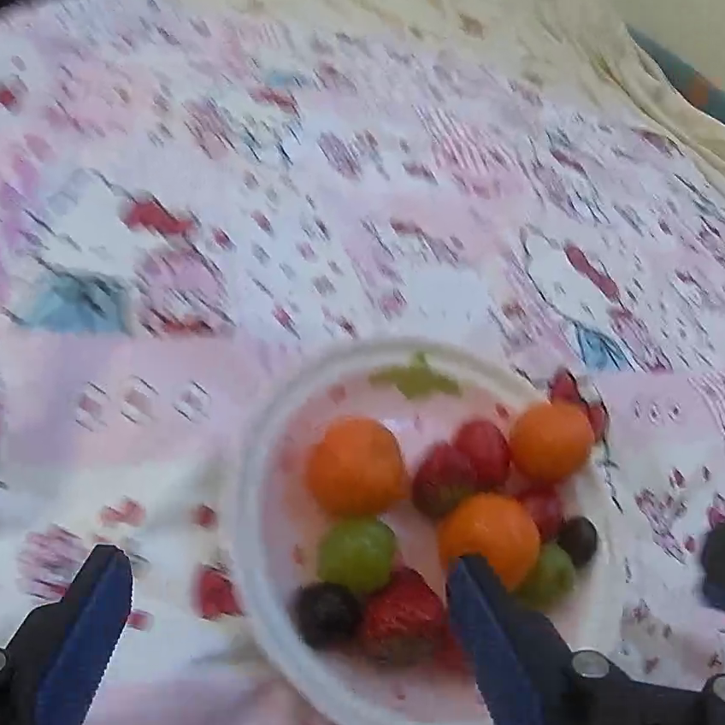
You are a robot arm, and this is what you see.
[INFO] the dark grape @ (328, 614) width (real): 0.025 meters
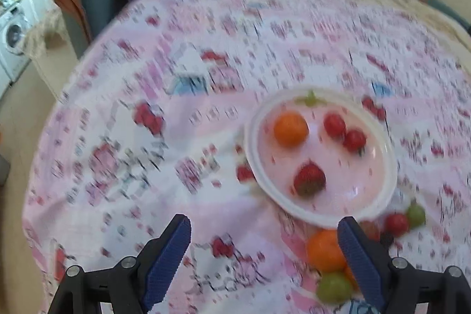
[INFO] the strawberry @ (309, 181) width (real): 0.036 meters
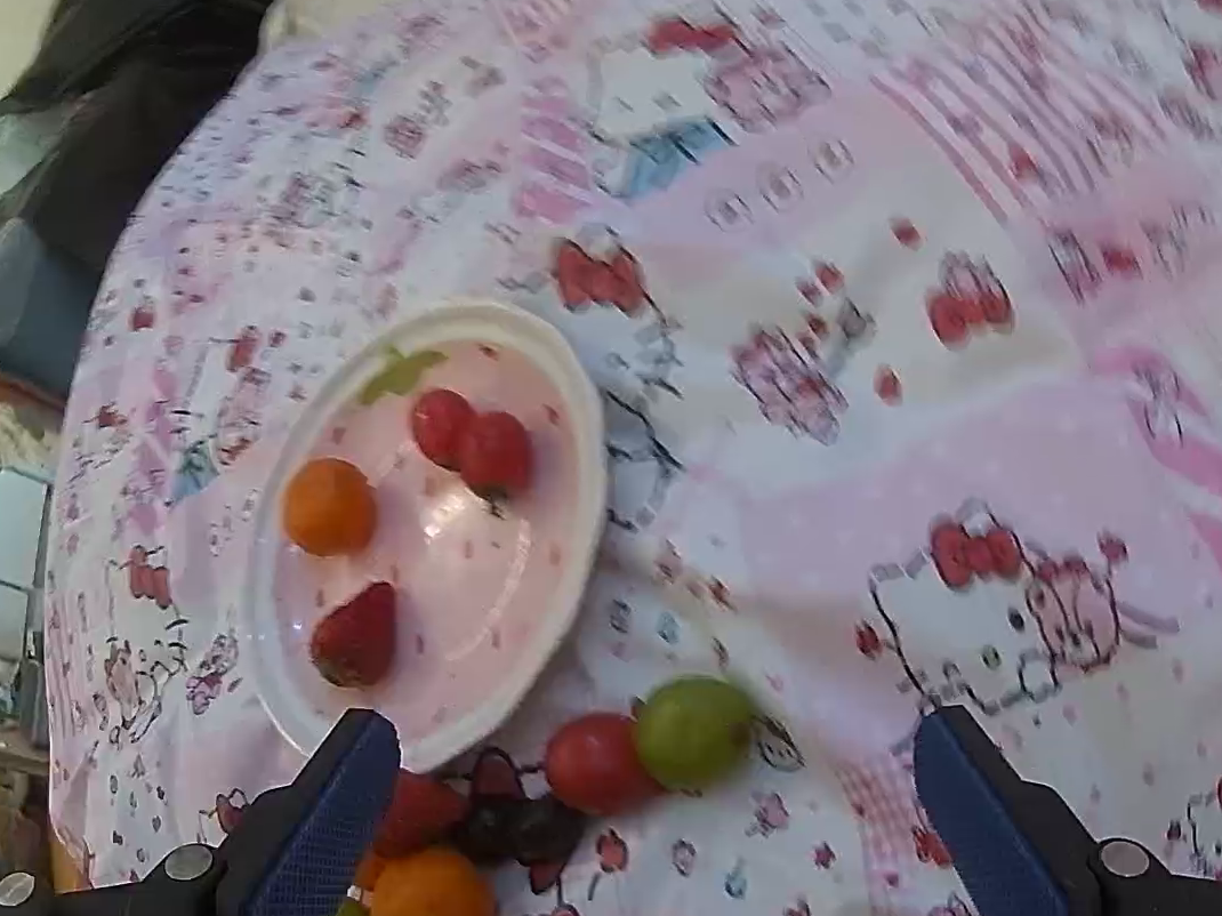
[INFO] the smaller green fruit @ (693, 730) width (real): 0.032 meters
